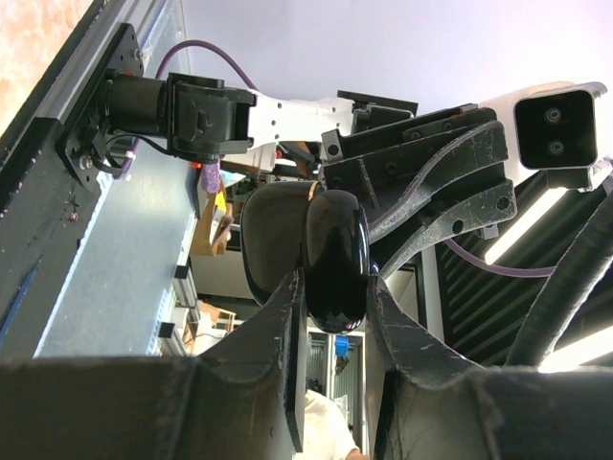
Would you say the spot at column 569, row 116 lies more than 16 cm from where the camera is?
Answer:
Yep
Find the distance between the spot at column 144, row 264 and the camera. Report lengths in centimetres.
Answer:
66.8 cm
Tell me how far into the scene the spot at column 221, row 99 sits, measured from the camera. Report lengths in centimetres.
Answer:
42.7 cm
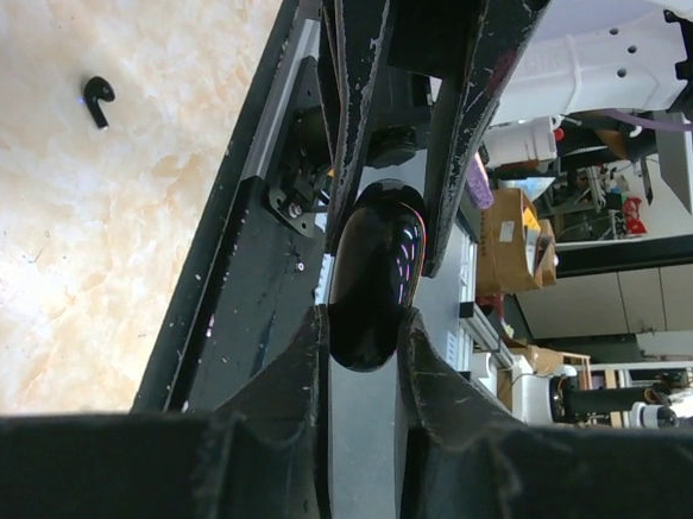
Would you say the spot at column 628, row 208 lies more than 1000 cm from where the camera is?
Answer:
Nope
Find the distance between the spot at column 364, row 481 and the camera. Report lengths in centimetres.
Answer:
53.9 cm
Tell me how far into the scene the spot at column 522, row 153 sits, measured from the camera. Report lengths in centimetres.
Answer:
106.5 cm
